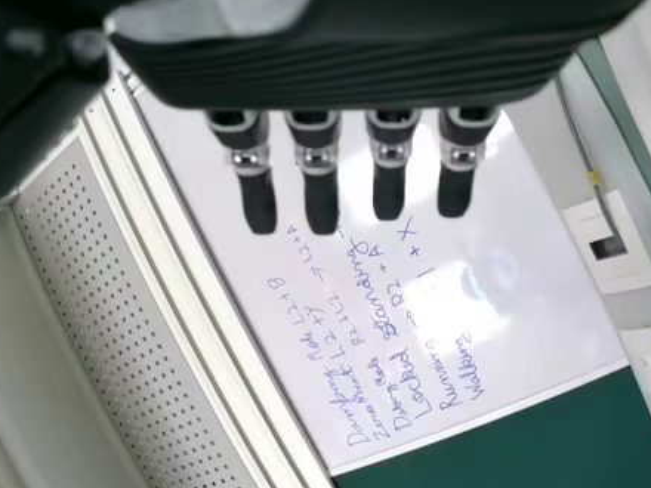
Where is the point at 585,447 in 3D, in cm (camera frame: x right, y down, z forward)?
(35.1, 27.8, 67.3)

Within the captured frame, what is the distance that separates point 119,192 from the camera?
35.39 inches

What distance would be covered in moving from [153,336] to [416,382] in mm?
457

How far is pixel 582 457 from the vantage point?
0.68 metres

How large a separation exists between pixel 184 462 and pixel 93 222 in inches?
18.15

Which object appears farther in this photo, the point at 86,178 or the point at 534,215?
the point at 86,178

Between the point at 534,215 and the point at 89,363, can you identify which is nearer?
the point at 534,215

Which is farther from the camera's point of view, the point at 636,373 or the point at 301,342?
the point at 301,342

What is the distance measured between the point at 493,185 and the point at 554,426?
0.34 meters

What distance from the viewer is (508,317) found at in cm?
69.0

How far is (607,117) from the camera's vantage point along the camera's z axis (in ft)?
1.68

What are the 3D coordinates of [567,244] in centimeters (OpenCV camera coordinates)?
(29.6, 0.1, 63.8)

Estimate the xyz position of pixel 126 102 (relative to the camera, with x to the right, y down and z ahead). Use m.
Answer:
(-0.328, -0.232, 0.863)

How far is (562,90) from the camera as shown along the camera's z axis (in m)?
0.55

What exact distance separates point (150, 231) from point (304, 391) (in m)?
0.36

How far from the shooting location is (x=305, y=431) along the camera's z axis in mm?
847

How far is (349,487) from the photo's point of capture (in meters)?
0.83

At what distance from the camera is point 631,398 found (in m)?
0.64

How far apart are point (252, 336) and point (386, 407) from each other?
235 mm

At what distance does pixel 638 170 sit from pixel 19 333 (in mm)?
1003

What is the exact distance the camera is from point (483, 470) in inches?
29.15
